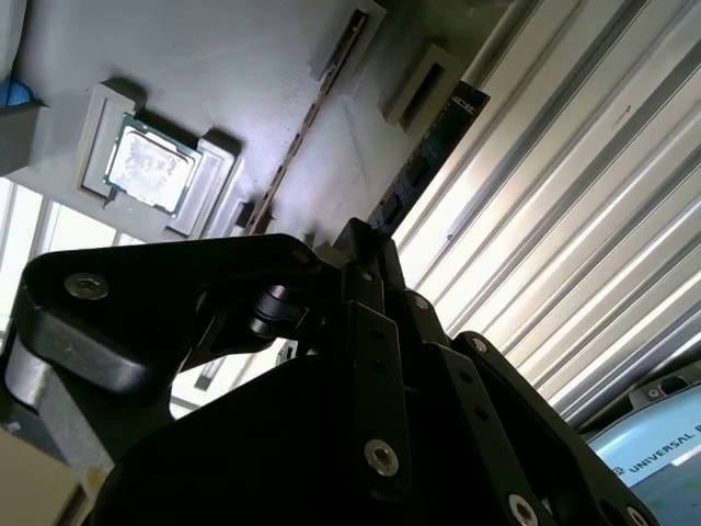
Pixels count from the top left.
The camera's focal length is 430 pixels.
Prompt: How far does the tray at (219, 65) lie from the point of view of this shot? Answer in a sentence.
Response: By my estimate, the tray at (219, 65) is 18.8 cm from the camera.

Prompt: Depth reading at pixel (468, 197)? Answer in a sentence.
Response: Measured from the camera, pixel (468, 197) is 22.8 cm away.

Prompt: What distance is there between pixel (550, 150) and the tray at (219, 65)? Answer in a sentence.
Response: The direct distance between pixel (550, 150) and the tray at (219, 65) works out to 16.2 cm.

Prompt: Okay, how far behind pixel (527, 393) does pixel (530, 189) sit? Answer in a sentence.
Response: The extra depth of pixel (530, 189) over pixel (527, 393) is 12.3 cm.

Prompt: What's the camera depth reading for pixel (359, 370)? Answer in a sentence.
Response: The distance from the camera to pixel (359, 370) is 7.7 cm.

